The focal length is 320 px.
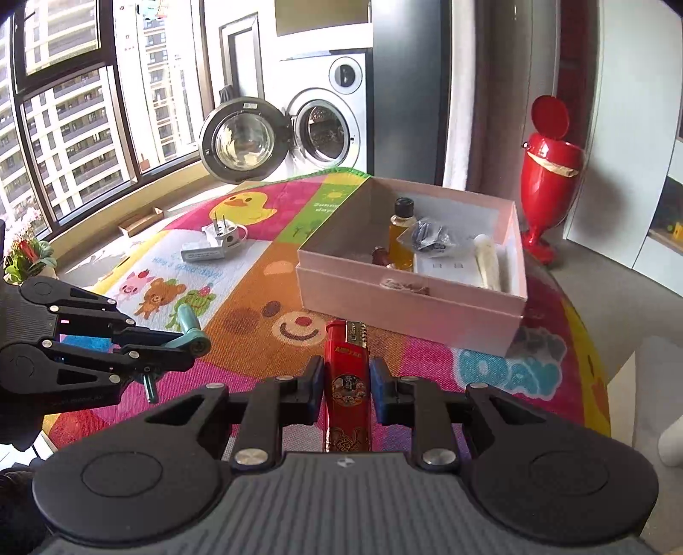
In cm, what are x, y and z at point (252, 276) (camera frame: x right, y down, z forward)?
(-11.1, -1.2, 36.2)

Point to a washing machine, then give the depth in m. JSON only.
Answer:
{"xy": [316, 124], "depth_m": 1.576}

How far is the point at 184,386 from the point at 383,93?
133.3cm

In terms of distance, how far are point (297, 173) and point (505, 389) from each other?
171.6cm

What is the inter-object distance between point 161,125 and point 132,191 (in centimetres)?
56.3

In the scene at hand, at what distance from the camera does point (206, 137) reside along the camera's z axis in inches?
56.23

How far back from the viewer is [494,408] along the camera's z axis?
0.241 ft

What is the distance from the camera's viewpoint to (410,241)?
0.320m

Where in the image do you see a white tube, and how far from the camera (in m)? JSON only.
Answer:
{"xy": [487, 265], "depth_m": 0.308}

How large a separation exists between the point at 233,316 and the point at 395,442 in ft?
0.663

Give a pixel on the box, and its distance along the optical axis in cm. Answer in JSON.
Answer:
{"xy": [410, 308], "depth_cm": 26.1}

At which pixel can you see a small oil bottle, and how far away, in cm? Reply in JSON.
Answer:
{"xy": [401, 233], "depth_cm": 32.6}

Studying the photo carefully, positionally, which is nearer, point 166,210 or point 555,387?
point 555,387

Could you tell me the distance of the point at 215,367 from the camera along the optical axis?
26.1 centimetres

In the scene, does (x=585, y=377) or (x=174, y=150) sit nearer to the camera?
(x=585, y=377)

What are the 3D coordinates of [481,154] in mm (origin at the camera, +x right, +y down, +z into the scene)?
(594, -588, 1232)

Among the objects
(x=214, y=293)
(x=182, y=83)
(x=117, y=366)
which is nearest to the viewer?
(x=117, y=366)

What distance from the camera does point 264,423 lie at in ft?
0.225

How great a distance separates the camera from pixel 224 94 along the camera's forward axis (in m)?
1.742

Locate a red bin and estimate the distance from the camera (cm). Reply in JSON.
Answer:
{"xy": [549, 171], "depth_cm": 93.2}

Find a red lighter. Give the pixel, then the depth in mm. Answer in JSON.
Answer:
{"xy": [347, 384], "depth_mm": 120}

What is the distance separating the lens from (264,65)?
1.486 metres

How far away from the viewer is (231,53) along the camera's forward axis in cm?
158.1
